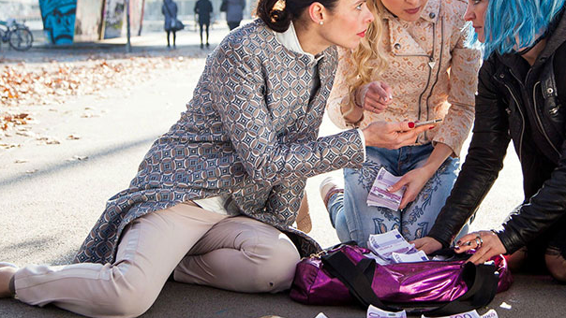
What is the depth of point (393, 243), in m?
3.428
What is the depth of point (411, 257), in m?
3.311
